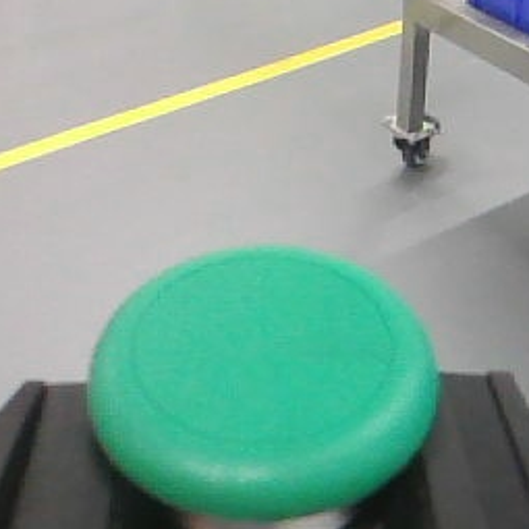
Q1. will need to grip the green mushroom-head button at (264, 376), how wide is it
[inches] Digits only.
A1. 1.4

